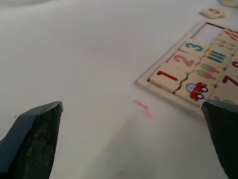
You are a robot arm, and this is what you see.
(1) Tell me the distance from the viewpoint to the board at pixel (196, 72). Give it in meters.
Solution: Around 0.218 m
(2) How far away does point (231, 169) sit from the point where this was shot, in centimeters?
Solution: Around 8.0 cm
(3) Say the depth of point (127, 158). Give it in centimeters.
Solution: Around 14.3 cm
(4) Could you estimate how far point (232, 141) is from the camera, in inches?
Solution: Around 3.1 in
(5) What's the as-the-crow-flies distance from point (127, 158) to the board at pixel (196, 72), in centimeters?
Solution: Around 12.5 cm
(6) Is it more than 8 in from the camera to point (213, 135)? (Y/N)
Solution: N
